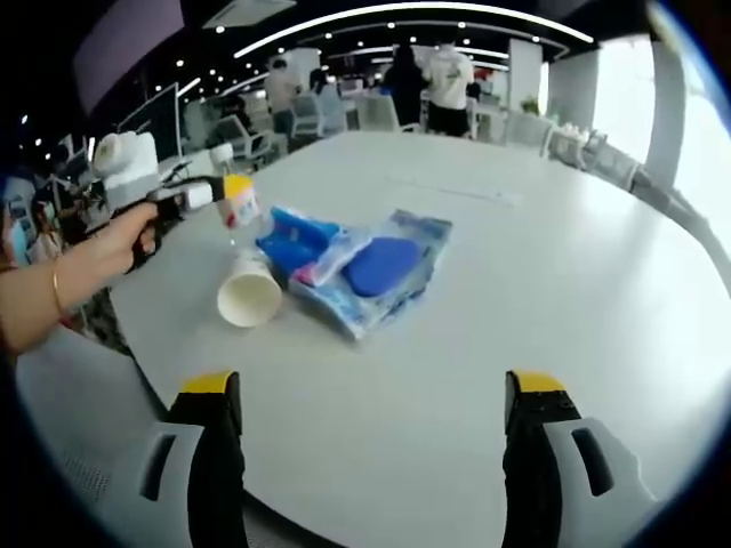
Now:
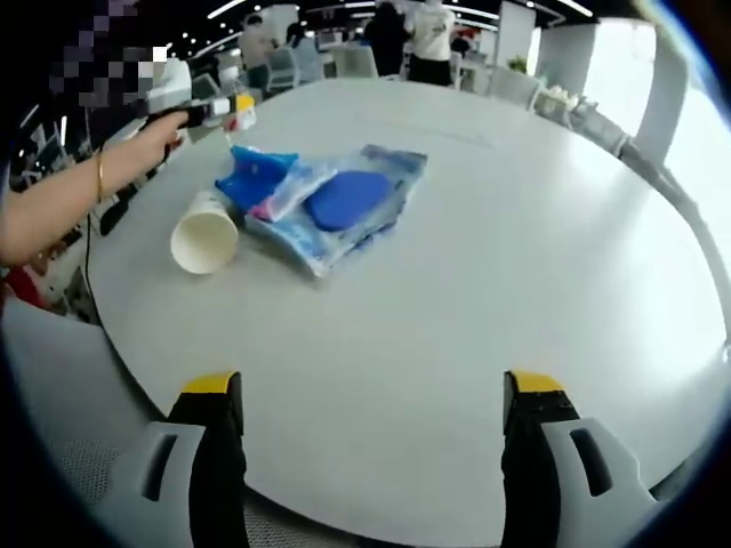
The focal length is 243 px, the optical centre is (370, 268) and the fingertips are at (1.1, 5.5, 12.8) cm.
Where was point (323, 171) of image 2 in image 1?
[360, 240]
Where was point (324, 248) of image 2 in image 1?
[363, 313]
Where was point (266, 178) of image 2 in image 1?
[306, 243]
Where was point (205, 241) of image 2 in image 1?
[250, 299]
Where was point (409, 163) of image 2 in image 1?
[436, 230]
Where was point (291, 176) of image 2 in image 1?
[333, 246]
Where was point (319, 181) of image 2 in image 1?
[356, 249]
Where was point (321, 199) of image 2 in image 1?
[358, 266]
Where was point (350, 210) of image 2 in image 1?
[384, 277]
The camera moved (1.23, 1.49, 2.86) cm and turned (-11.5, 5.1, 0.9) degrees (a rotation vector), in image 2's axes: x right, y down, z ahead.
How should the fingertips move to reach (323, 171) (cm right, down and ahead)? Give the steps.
In image 1: (360, 240)
Lens distortion: too large to triangulate
Depth by eye ≈ 23.4 cm
Right of the camera ≈ -4.8 cm
Down from the camera ≈ -10.1 cm
Offset = (right, down, depth) - fingertips = (-4.8, -10.1, 23.4) - (1.1, 5.5, 12.8) = (-5.9, -15.6, 10.6) cm
Between the fingers? no
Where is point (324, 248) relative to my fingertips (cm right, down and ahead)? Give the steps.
In image 1: (363, 313)
Lens distortion: small
Without the rotation = (363, 313) rotated by (11.5, -5.1, -0.9) degrees = (342, 264)
Parallax in x = 342 - 324 = 18 px
Pixels from centre = 342 - 370 = -28 px
Depth = (focal length × move right - pixels from centre × move ahead) / parallax = (243 × 1.23 - (-28) × 2.86) / 18 = (298.89 - (-80.08)) / 18 = 378.97 / 18 = 21.1 cm
Right of the camera = (x - centre x) × depth / focal length = (324 - 370) × 21.1 / 243 = -4.0 cm
Down from the camera = (y - centre y) × depth / focal length = (248 - 268) × 21.1 / 243 = -1.7 cm
Offset = (right, down, depth) - fingertips = (-4.0, -1.7, 21.1) - (1.1, 5.5, 12.8) = (-5.1, -7.2, 8.3) cm
Between the fingers? no
